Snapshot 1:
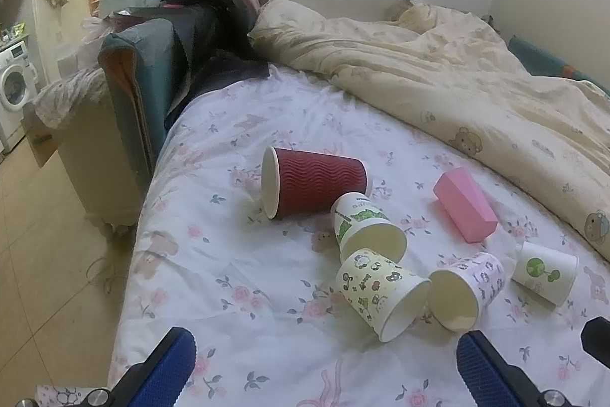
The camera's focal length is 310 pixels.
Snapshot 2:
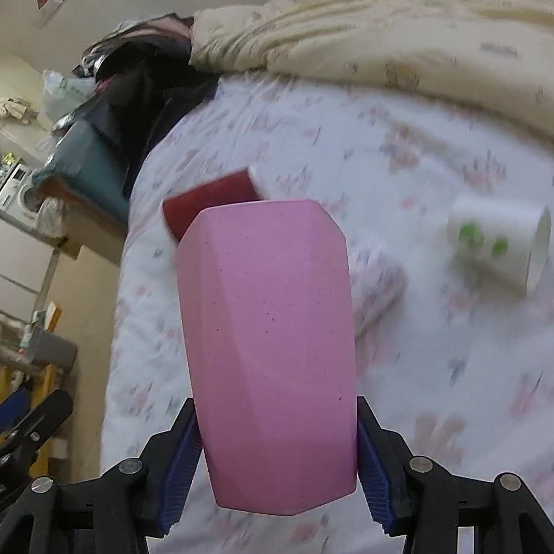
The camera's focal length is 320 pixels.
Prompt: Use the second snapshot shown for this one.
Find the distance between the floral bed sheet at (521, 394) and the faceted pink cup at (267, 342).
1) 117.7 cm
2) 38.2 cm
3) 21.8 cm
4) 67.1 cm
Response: 3

